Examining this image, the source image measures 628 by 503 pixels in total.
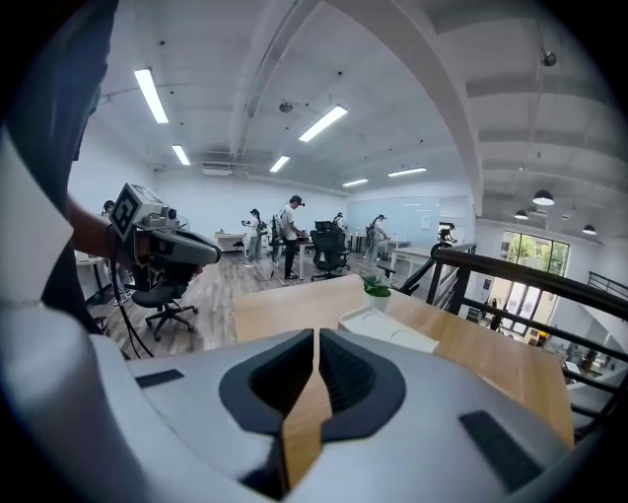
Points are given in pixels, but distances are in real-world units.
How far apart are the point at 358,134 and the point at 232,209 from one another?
4604 millimetres

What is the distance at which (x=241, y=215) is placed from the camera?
16.123ft

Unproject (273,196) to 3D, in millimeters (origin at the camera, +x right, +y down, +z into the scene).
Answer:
(-1529, -2078, 5366)

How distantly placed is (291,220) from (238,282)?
1595mm

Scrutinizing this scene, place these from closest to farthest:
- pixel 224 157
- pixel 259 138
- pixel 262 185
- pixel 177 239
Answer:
pixel 177 239
pixel 259 138
pixel 224 157
pixel 262 185

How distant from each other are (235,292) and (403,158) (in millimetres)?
5996

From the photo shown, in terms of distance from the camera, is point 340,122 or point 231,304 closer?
point 231,304

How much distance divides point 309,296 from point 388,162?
5762mm

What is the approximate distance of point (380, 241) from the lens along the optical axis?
469.4cm

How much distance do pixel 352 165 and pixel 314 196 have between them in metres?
1.96

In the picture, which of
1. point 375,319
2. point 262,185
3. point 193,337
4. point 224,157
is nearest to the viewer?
point 375,319

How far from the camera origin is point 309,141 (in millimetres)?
3772

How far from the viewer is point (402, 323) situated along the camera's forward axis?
1.596 ft

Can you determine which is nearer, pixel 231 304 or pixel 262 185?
pixel 231 304

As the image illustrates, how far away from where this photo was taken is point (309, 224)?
5.95 meters

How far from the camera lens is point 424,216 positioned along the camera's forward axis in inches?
162.69

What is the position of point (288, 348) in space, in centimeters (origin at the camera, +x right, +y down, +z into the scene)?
(-1.5, 5.5, 7.5)

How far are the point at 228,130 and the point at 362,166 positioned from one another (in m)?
4.70

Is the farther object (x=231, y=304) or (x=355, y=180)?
(x=355, y=180)

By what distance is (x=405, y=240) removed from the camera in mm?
4586

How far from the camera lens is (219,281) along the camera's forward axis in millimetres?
2660

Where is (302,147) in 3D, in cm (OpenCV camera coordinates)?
(-36.9, -322.2, 407.7)

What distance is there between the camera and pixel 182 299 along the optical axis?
1819 mm
